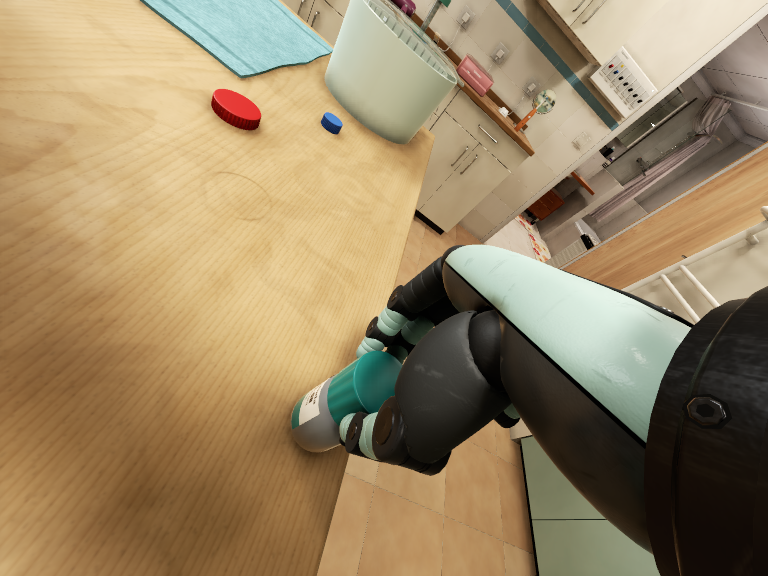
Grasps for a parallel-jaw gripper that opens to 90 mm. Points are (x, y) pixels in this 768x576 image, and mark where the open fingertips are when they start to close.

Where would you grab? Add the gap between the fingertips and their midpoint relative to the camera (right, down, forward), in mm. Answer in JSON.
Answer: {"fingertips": [[201, 96], [267, 128]], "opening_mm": 76, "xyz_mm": [-186, -220, 360]}

